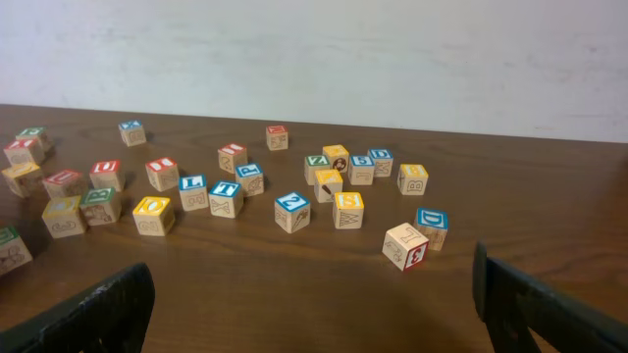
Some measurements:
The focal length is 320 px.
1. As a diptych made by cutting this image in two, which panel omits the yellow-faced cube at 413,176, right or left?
Left
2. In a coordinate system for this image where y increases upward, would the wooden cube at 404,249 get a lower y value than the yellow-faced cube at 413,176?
Yes
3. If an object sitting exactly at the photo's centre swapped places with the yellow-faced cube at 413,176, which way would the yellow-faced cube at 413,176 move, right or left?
Left
